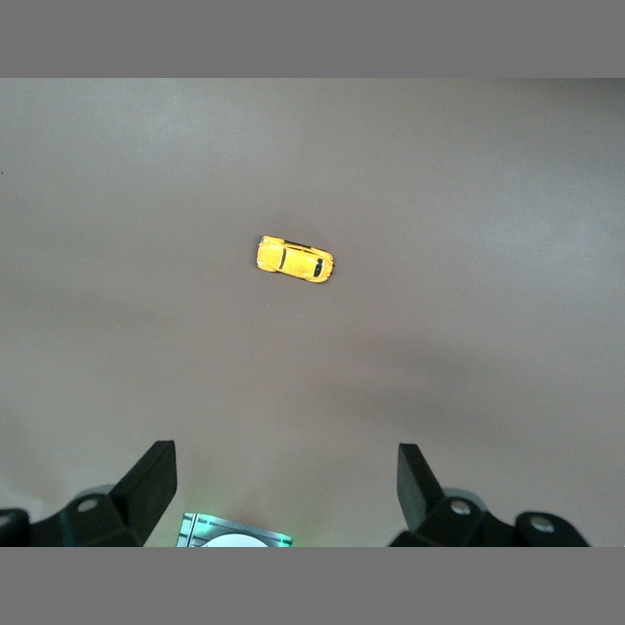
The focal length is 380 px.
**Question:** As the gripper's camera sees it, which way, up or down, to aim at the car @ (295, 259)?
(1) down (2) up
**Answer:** 2

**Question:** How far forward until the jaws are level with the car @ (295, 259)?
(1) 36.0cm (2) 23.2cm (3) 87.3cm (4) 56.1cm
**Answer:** 1

